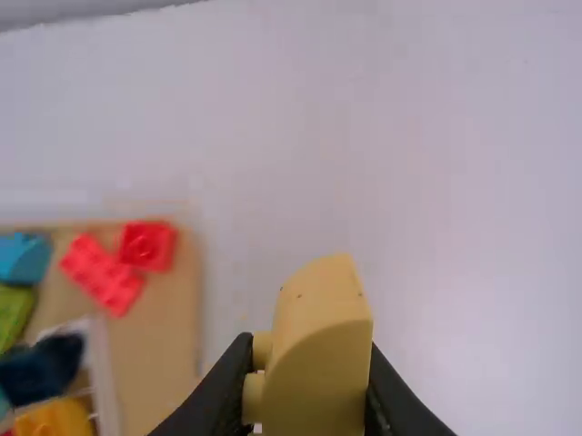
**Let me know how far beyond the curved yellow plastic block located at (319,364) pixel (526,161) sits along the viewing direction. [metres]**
0.168

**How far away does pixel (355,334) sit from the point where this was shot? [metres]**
0.066

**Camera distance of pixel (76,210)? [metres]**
0.281

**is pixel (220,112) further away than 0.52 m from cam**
No.

